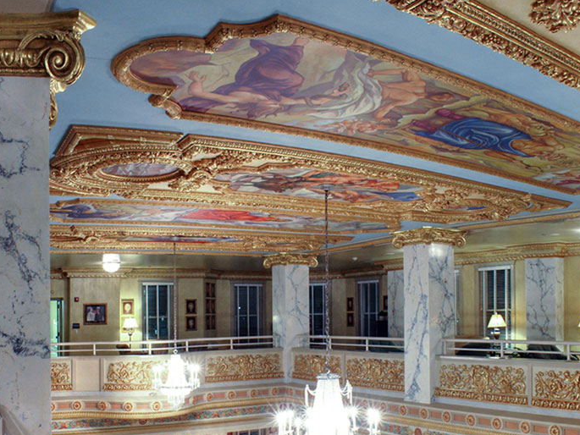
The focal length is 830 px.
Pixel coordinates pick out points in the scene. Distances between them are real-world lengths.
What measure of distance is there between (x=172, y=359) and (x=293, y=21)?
12495mm

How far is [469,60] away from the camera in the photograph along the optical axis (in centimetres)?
510

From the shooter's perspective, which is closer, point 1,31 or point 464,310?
point 1,31

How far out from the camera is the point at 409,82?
571 centimetres

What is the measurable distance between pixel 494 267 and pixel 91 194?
40.5 ft

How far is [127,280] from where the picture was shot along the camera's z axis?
972 inches

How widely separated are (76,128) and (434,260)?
322 inches

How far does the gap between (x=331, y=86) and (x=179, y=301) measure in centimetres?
1980

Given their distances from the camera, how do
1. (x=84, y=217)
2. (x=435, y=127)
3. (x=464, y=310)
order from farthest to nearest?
(x=464, y=310), (x=84, y=217), (x=435, y=127)

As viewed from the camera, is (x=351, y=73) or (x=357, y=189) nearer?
(x=351, y=73)

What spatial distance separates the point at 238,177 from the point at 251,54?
4.70 m

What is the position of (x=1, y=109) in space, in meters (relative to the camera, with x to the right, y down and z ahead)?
(-1.40, -0.53, 4.19)

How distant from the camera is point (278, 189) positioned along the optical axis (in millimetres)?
10819

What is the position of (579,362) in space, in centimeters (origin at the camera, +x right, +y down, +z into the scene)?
(399, 200, 1118)

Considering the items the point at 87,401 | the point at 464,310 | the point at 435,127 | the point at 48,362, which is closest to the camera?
the point at 48,362

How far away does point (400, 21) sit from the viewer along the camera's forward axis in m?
4.41

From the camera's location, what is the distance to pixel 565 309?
18293 millimetres

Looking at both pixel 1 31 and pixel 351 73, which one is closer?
pixel 1 31

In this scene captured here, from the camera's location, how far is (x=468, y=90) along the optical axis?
577cm

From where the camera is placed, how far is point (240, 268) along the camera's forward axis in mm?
26249

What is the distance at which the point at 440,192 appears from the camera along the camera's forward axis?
10597 mm

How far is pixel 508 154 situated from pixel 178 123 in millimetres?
3294

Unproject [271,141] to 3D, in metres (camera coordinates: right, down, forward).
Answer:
(-0.17, -0.72, 7.88)
